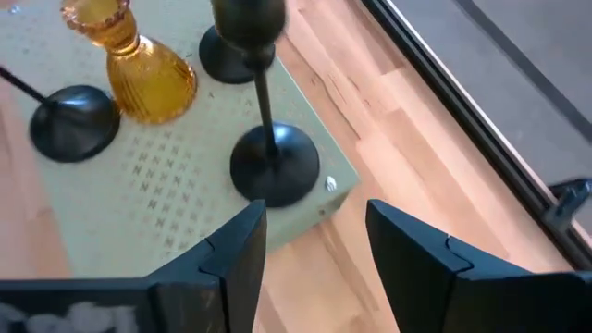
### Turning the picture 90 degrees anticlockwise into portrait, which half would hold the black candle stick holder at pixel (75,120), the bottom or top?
Bottom

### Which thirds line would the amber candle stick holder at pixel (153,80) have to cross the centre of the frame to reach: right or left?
Right

